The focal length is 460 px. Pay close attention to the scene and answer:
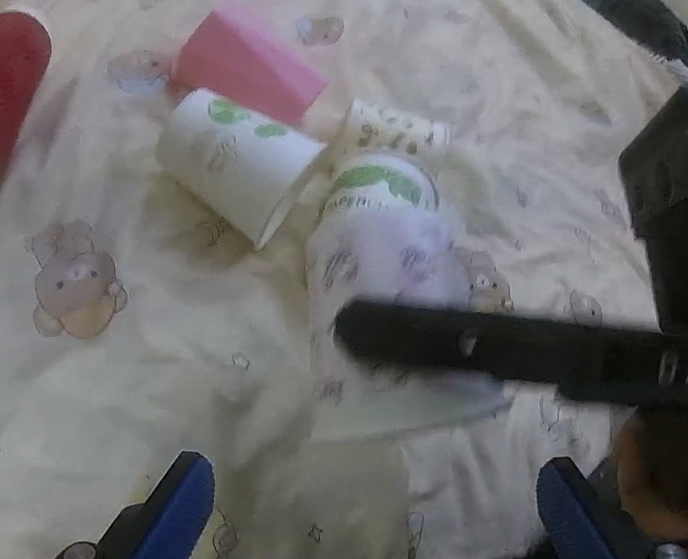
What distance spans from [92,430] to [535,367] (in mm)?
173

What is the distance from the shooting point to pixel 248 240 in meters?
0.267

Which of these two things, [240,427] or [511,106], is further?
[511,106]

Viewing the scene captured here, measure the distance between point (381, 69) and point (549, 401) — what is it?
0.328 m

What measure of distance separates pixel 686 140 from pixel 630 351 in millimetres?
95

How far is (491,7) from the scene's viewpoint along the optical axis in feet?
2.040

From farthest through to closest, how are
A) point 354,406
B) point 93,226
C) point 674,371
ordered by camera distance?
point 93,226, point 354,406, point 674,371

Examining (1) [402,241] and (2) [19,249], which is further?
(2) [19,249]

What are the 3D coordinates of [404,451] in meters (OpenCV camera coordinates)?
(0.034, 0.097, 0.248)

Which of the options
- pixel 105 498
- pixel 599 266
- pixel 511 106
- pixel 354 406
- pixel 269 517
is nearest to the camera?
pixel 354 406

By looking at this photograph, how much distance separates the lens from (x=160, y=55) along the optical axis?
290 mm

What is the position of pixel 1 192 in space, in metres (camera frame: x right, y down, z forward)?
(-0.183, -0.053, 0.194)

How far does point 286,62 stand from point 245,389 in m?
0.206

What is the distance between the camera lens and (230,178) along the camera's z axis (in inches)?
8.93

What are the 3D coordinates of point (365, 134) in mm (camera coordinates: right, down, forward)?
(13, -97, 298)

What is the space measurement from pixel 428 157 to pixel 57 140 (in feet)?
0.775

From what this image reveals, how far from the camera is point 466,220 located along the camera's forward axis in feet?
1.241

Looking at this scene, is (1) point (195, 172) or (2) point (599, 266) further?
(2) point (599, 266)

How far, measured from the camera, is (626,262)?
47.5 centimetres

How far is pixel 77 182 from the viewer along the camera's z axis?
22.5 centimetres

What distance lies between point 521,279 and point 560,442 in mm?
143

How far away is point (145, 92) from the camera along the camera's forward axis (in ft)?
0.892

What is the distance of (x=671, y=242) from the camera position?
14.2 centimetres
